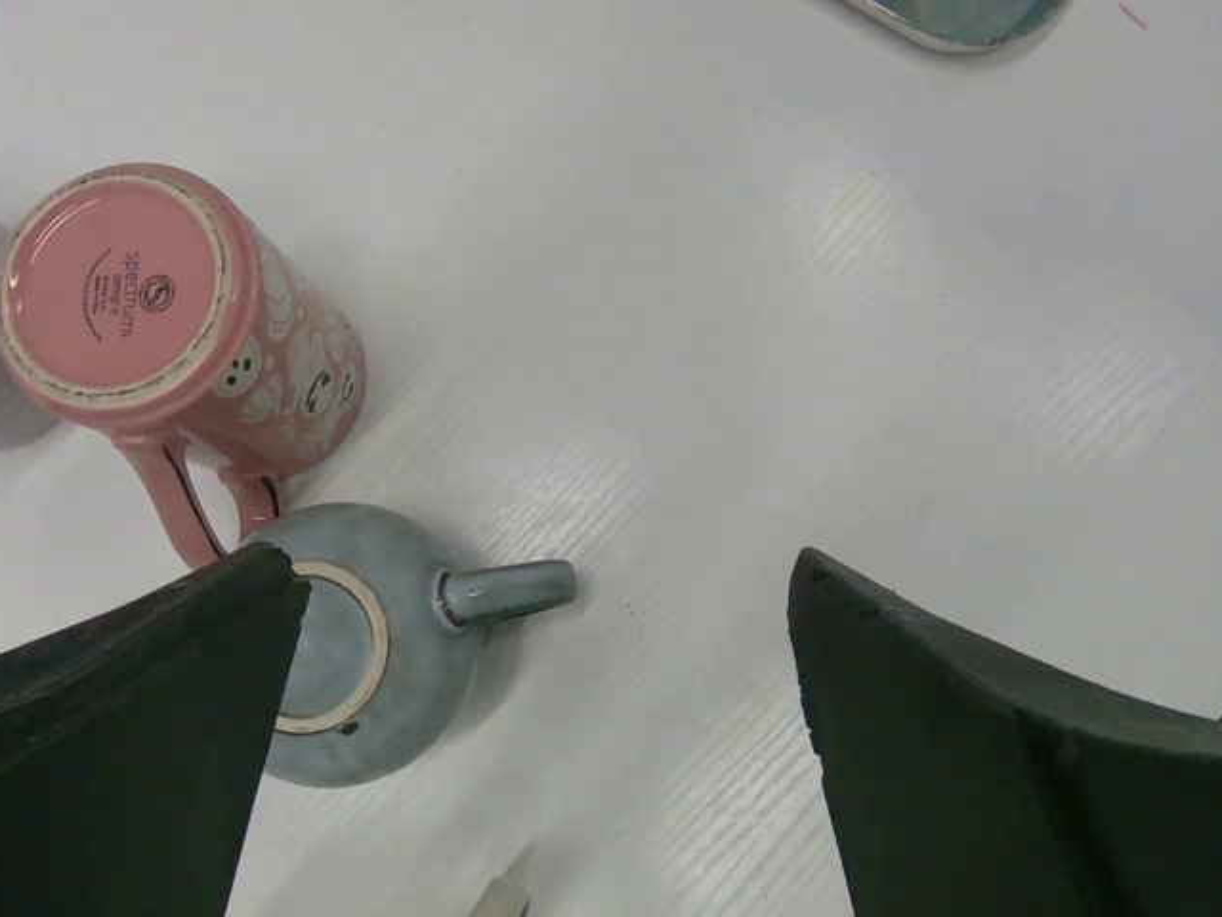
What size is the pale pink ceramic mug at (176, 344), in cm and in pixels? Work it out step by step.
True size ≈ 12.8 cm
Edges: (43, 203), (294, 470)
Apparent size = √((294 - 43)² + (470 - 203)²) = 366 px
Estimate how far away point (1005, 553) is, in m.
0.333
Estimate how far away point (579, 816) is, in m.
0.327
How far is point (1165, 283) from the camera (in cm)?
34.6
